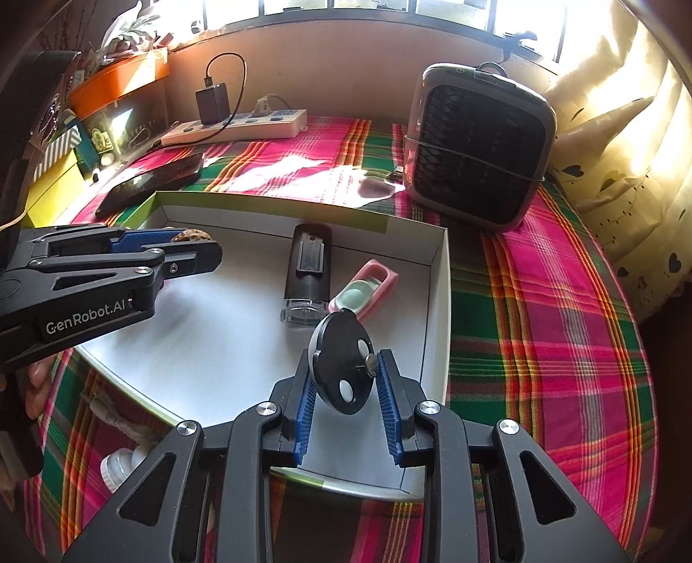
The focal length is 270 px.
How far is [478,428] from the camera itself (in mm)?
70

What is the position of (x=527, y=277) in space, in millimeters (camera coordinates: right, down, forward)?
(149, -11, 180)

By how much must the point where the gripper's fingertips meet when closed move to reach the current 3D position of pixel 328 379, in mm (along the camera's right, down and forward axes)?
(-7, -5, -37)

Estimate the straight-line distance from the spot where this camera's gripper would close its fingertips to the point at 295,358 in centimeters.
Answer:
2.8

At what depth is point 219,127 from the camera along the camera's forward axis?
31.5 centimetres

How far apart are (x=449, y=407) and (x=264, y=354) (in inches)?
4.08

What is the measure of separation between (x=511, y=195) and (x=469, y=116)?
68 millimetres

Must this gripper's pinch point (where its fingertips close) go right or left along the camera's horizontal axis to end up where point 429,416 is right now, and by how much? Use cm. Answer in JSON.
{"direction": "right", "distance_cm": 2.6}

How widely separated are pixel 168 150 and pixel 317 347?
46.5cm

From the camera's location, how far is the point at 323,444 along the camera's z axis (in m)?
0.111

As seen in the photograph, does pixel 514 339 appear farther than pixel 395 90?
No

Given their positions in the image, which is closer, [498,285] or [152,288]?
[152,288]

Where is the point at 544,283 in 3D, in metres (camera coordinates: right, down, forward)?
(0.169, -0.006, 0.179)

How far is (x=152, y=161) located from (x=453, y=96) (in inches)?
17.42

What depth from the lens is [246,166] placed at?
263 mm

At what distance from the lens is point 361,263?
0.177 m

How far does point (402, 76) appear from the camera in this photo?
338mm

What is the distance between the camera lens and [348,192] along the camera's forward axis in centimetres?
23.4

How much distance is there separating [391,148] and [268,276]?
0.256 meters

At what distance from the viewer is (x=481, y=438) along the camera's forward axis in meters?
0.066

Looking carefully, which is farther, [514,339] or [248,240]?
[248,240]

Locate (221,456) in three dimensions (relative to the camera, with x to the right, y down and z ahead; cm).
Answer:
(-3.7, 5.0, 6.3)

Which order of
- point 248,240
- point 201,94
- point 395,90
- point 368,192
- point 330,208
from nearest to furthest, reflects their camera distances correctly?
point 330,208
point 248,240
point 368,192
point 201,94
point 395,90

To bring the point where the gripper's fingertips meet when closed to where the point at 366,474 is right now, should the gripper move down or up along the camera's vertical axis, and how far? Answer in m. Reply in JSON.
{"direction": "down", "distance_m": 0.049}

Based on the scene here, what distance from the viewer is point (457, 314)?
0.159 meters

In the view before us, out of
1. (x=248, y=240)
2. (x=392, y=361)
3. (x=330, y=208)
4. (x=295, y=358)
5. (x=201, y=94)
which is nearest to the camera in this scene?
(x=392, y=361)

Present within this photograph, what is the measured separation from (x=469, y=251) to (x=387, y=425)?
0.158m
